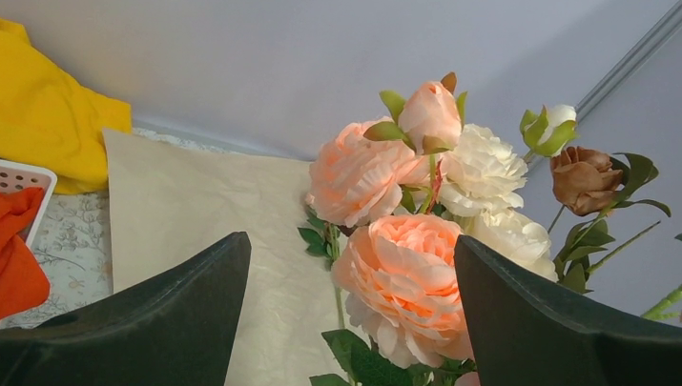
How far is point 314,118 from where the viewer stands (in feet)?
2.825

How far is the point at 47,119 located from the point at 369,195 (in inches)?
23.55

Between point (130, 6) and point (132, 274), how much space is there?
40.7 cm

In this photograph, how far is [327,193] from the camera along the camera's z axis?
20.3 centimetres

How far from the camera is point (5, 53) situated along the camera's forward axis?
57.5 centimetres

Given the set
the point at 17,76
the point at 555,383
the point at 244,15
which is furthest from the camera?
the point at 244,15

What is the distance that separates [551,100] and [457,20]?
362 millimetres

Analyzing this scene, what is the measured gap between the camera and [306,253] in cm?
72.7

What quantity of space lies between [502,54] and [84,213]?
80.4 cm

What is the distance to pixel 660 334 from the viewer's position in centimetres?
6.0

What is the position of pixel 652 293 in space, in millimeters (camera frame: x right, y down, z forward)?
(624, 200, 786)

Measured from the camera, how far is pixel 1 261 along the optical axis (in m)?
0.419

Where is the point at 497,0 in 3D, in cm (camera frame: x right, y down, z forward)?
(29.3, -36.1, 74.7)

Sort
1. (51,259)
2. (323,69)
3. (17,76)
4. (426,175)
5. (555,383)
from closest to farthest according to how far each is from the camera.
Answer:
1. (555,383)
2. (426,175)
3. (51,259)
4. (17,76)
5. (323,69)

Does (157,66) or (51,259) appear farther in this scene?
(157,66)

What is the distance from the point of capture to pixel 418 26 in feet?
2.477

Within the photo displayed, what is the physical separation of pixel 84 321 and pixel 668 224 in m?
0.999

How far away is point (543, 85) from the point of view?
3.005ft

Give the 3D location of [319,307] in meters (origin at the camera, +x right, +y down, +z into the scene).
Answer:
(-0.034, 0.183, 0.661)

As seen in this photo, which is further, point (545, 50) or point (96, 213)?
point (545, 50)

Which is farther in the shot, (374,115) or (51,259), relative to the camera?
(374,115)

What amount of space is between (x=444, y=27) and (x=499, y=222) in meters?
0.635

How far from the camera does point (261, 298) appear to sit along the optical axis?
62.4 cm
